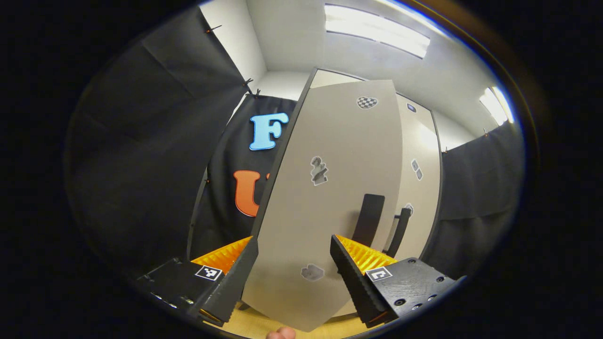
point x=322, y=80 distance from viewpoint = 0.430 m
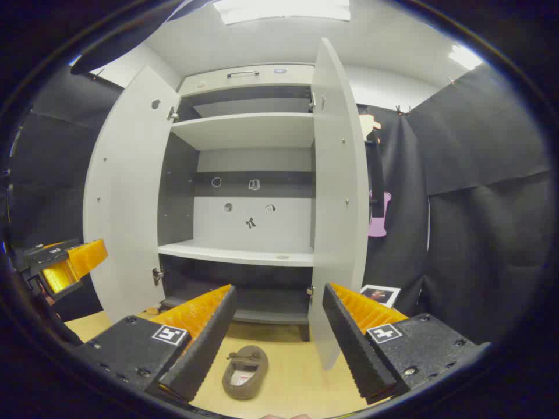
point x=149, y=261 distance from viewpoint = 0.416 m
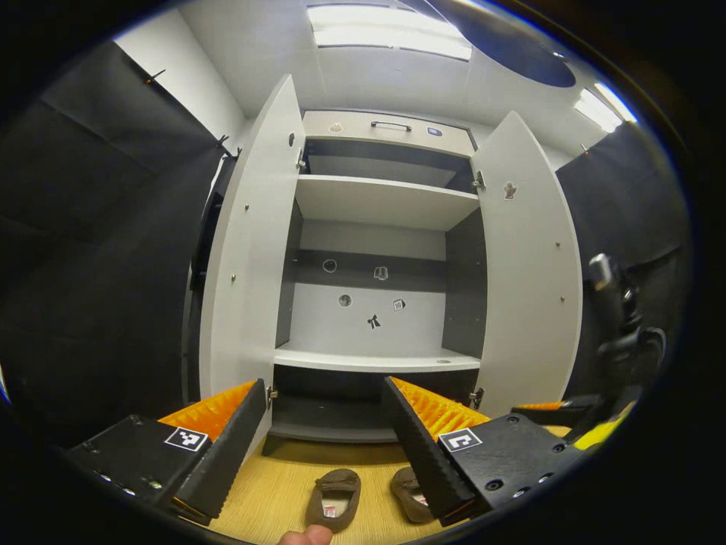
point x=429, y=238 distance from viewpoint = 0.828 m
